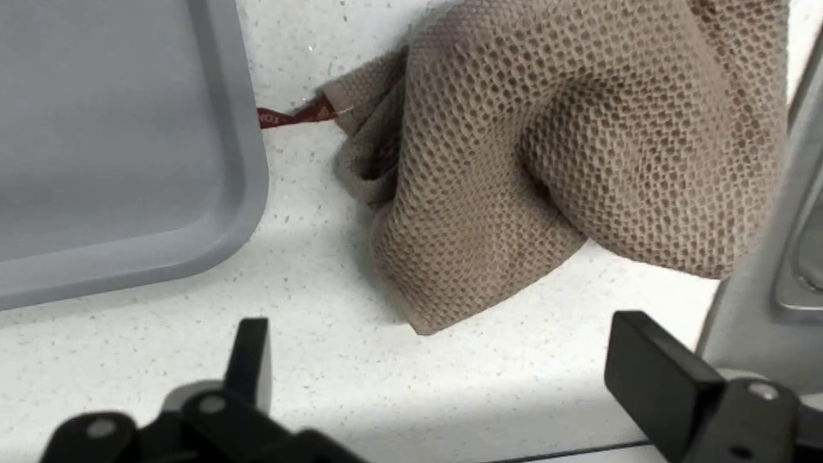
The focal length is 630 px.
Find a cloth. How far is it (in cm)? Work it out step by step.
Position in the image: (496, 155)
Opposite edges: (353, 174), (785, 91)
Apparent size = √((785 - 353)² + (174 - 91)²) = 440 px
True size ≈ 20.8 cm
Distance from the camera = focal length × true size / apparent size = 630 × 20.8 / 440 = 29.8 cm
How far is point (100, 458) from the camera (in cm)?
9.8
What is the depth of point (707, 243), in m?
0.298
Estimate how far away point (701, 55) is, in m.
0.278
